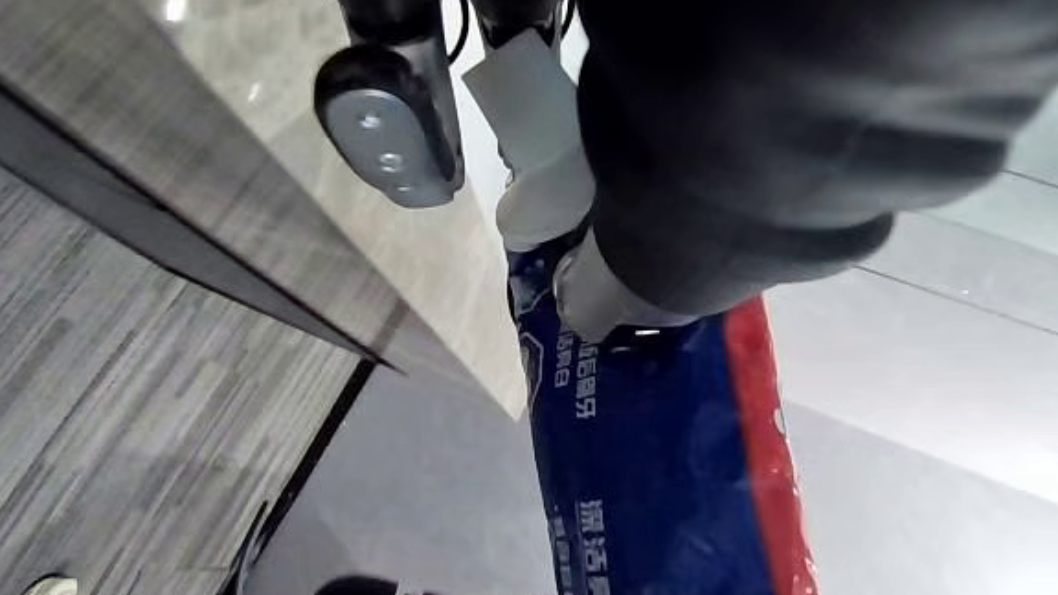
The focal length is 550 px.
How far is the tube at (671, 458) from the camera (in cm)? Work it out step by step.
Real size ≈ 4.1 cm
Edges: (538, 479), (787, 440)
Apparent size = √((787 − 538)² + (479 − 440)²) = 252 px
Distance = focal length × real size / apparent size = 550 × 4.1 / 252 = 8.9 cm
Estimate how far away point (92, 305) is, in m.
0.895
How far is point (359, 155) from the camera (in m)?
0.107
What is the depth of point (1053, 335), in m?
1.282
